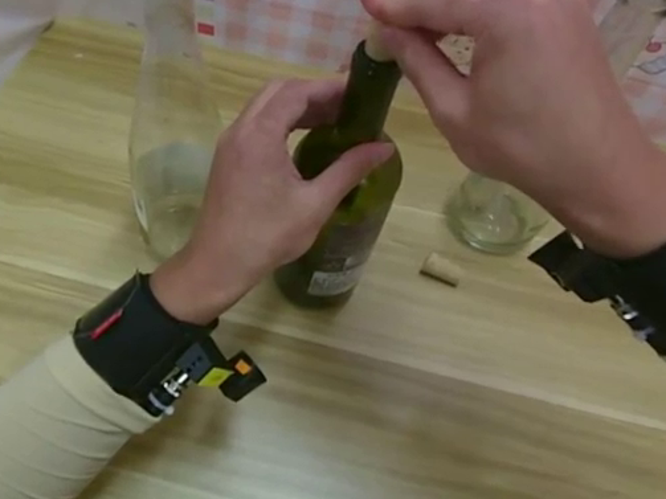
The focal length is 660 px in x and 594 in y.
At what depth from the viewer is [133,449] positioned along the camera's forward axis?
0.497 metres

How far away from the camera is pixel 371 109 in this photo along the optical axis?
0.378 meters

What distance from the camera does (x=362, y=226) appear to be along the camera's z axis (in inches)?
18.06

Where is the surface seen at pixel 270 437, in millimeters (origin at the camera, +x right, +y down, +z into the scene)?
(-48, 156, 516)

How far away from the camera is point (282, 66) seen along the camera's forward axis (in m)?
0.722

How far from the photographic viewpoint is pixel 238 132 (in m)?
0.358

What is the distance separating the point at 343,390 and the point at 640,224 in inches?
12.87

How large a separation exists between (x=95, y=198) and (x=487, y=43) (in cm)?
46.1

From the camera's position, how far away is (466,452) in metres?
0.529

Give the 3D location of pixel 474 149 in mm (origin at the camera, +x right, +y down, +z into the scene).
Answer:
(59, -47, 279)

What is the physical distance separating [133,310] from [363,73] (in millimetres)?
191

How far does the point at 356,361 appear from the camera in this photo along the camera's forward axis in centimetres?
55.1

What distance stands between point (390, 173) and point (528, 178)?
0.173 m

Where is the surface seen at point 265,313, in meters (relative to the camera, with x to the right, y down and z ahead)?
(-0.057, 0.059, 0.560)

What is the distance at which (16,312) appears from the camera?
527mm

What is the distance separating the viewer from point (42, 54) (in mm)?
686
